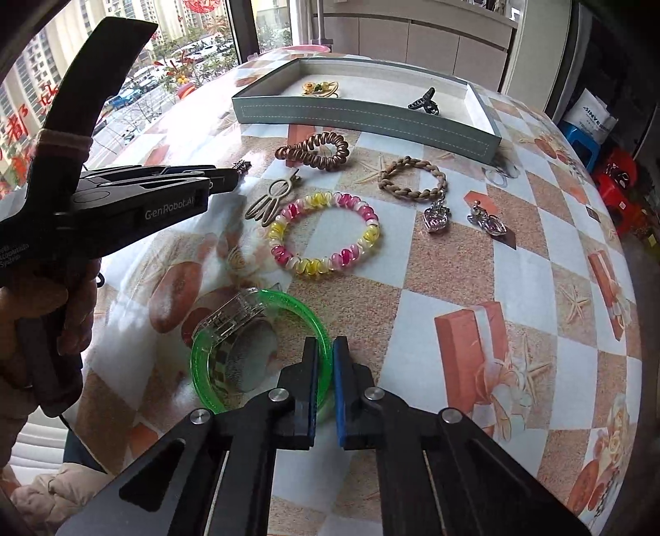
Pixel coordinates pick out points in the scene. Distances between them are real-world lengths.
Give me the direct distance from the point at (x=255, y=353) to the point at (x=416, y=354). Close to 8.7 cm.
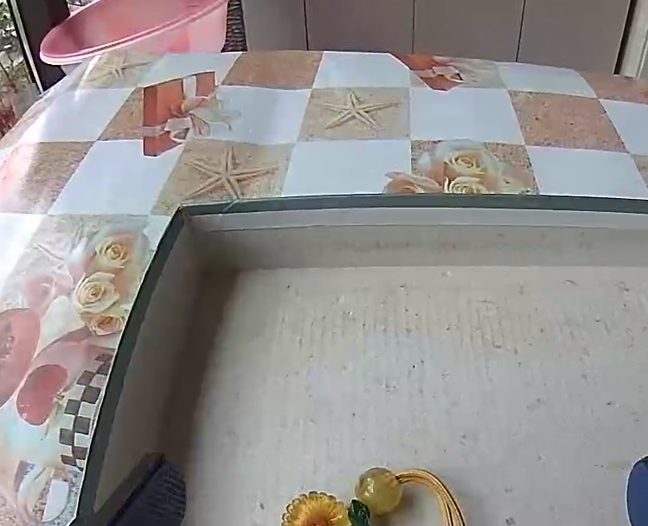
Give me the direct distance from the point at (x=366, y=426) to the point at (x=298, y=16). Close to 139.2 cm.
